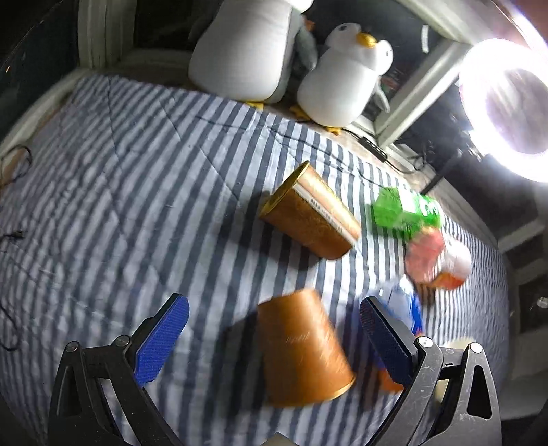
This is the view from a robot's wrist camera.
Distance of the surface at <367, 117> from the lens? A rough figure will do.
Answer:
Maybe 406 millimetres.
What's the camera's distance to the surface at <388, 129>? A rough figure will do.
Answer:
382 millimetres, roughly.
How far does the surface at <213, 148> sit from the surface at <363, 345>? A rough figure will do.
Answer:
roughly 302 millimetres
Which object has the greater depth, the surface at <318, 316> or the surface at <408, 178>?
Answer:
The surface at <408, 178> is the more distant one.
What depth would a depth sensor at the camera report for the surface at <363, 345>? A rough figure will do.
Answer:
Maybe 207 millimetres.
Who's farther from the camera here, the surface at <375, 323> or the surface at <213, 148>?
Answer:
The surface at <213, 148>.
How far does the surface at <375, 323> sit from the surface at <318, 316>? A rough figure will do.
Answer:
Around 63 millimetres.
